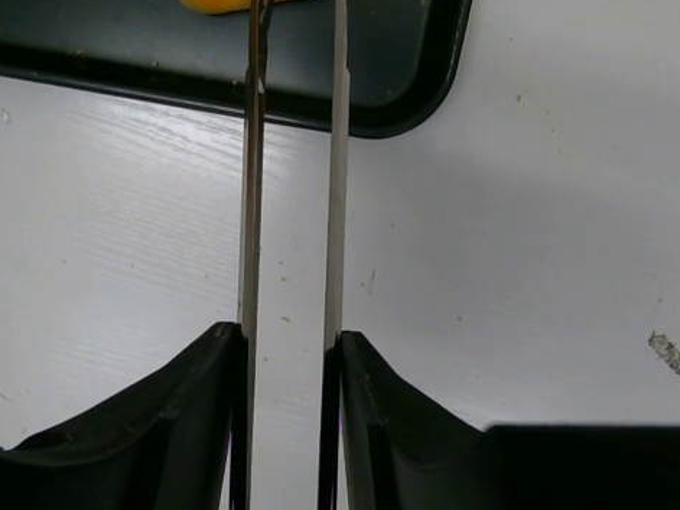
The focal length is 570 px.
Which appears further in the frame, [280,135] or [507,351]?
[507,351]

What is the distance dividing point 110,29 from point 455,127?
0.183 metres

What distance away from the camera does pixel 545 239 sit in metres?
0.312

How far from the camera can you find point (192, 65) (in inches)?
11.38

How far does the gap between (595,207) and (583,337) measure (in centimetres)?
7.4

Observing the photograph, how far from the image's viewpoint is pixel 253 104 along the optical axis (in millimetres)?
286

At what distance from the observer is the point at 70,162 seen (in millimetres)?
300

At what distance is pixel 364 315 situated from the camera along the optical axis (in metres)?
0.322

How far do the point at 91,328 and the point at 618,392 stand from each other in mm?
309

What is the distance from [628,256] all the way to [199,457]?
282 millimetres

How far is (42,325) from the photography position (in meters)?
0.322

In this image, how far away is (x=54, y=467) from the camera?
0.151 feet

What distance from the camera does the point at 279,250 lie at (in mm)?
313

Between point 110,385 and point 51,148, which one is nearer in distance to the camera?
point 51,148

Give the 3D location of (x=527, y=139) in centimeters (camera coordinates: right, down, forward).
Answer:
(9.7, -6.0, 30.0)

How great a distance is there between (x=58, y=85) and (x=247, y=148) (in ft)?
0.327

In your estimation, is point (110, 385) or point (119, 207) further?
point (110, 385)

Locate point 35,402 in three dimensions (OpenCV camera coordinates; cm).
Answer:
(-18.7, 9.0, 33.3)

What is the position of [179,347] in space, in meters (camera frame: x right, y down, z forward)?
(-0.094, 0.054, 0.326)

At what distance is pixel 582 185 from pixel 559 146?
0.025 m

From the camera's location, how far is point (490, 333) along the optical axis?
325 mm
